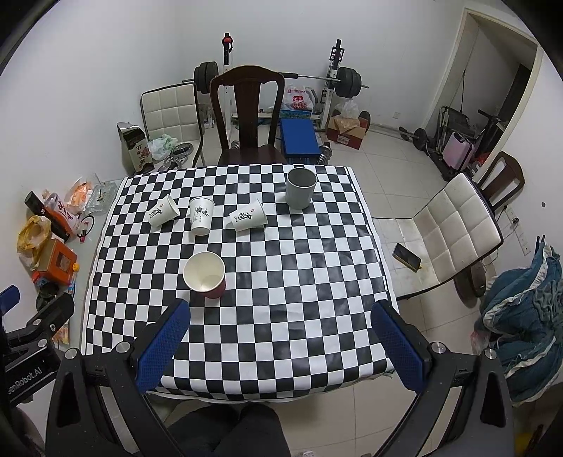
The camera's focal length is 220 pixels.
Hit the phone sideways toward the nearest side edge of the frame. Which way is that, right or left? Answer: Right.
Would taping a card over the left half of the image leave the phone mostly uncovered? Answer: Yes.
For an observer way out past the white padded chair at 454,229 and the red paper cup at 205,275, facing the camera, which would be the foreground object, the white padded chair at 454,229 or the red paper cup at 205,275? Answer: The white padded chair.
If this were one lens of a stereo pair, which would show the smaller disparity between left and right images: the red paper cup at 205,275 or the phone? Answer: The phone.
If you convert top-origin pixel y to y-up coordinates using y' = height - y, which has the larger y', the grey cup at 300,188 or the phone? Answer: The grey cup.
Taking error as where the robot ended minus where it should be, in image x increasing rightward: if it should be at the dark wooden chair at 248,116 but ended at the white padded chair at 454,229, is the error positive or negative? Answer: Positive.
